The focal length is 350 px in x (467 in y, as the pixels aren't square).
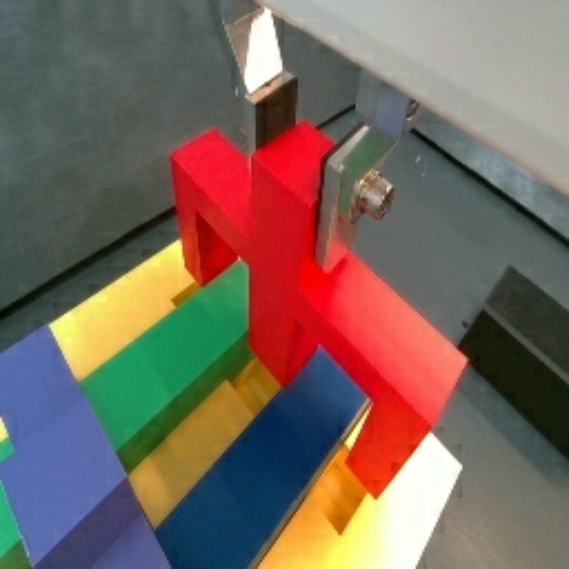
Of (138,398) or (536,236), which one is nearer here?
(138,398)

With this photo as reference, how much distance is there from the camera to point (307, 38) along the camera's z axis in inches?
18.77

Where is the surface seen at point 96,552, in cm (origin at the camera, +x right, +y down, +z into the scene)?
(-6.7, 7.4, 12.8)

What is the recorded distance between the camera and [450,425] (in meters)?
0.288

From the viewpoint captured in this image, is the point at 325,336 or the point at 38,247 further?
the point at 38,247

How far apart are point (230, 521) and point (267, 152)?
0.123 meters

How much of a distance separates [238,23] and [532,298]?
13.74 inches

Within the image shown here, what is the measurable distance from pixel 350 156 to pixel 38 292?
0.306 m

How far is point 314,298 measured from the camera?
0.456 ft

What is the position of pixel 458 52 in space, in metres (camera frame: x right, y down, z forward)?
(0.033, -0.032, 0.063)

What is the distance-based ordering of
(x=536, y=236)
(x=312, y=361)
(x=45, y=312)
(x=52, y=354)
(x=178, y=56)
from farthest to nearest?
(x=536, y=236) → (x=178, y=56) → (x=45, y=312) → (x=312, y=361) → (x=52, y=354)

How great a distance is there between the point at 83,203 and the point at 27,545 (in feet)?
0.862

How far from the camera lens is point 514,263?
406 millimetres

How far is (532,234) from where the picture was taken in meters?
0.439

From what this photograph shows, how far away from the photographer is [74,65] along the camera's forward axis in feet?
1.016

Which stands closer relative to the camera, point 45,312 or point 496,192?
point 45,312

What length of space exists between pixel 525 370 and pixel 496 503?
85 millimetres

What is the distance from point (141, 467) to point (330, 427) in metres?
0.105

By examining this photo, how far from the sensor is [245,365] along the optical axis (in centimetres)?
24.1

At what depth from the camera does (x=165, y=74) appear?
36.0cm

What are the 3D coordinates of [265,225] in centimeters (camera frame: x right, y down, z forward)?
(-0.5, -1.9, 14.2)

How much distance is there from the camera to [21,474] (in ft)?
0.374

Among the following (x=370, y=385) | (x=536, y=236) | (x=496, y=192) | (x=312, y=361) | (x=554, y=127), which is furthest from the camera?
(x=496, y=192)
